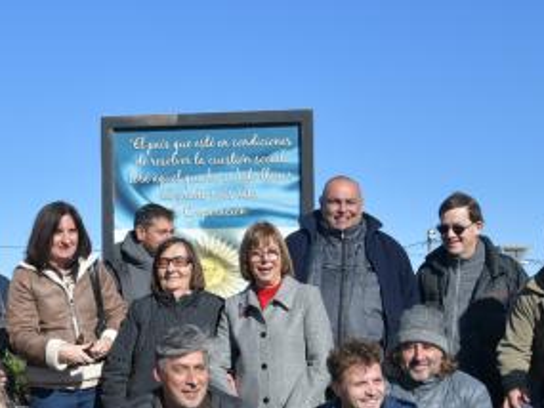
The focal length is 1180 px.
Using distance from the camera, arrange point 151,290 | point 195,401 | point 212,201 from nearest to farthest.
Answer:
point 195,401 → point 151,290 → point 212,201

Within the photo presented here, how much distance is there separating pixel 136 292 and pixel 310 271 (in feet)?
3.11

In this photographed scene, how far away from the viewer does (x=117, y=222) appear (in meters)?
7.62

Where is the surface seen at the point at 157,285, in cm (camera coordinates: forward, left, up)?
(573, 56, -39)

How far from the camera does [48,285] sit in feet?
19.1

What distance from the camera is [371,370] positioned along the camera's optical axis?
499 centimetres

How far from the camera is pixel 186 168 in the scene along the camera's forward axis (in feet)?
25.3

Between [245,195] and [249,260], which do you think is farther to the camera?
[245,195]

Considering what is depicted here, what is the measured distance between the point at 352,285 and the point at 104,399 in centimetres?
151

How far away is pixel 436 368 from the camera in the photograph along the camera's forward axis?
5.41 metres

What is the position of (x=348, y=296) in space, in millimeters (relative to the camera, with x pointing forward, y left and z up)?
(6294, -400, -489)

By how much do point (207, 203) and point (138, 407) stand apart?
2.82m

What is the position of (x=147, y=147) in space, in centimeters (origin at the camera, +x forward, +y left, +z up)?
(771, 81, 37)

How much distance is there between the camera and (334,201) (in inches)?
250

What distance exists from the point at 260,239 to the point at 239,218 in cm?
182

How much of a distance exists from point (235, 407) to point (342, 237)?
1568 millimetres

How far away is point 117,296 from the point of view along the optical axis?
607 cm

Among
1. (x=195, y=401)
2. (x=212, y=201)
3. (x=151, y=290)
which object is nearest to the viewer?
(x=195, y=401)

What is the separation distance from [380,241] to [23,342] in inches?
78.8

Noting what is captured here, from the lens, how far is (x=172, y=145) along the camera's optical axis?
304 inches

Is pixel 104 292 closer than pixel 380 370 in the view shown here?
No

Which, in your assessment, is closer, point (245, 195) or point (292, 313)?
point (292, 313)

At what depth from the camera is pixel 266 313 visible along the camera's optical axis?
5.80 meters
